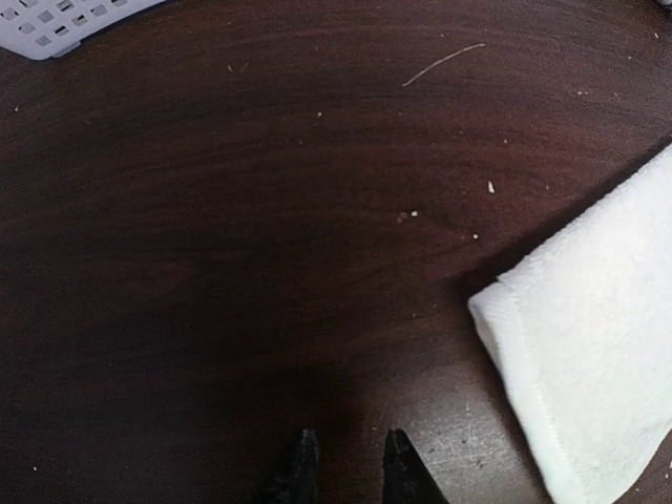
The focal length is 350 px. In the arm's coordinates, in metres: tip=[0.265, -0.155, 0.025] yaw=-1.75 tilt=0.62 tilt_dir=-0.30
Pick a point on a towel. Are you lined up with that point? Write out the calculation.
Towel: pixel (574, 324)
Going straight down, the gripper lands at: (343, 428)
Offset right in the picture ≈ 0.094 m
Offset up in the picture ≈ 0.033 m
Picture right, in the arm's axes = (cos(yaw), sin(yaw)) = (cos(-1.75), sin(-1.75)) = (-0.178, -0.984)
Picture up, in the arm's axes = (-sin(yaw), cos(yaw)) = (0.984, -0.178)
Move = offset right · picture right + offset up · picture up = 0.094 · (-0.178, -0.984) + 0.033 · (0.984, -0.178) = (0.016, -0.098) m
Goal = tip + move = (0.265, -0.155) + (0.016, -0.098) = (0.281, -0.253) m
Distance to move = √(0.016² + (-0.098)²) = 0.099 m
Lined up (within 0.02 m)? 0.099 ≥ 0.02, so no
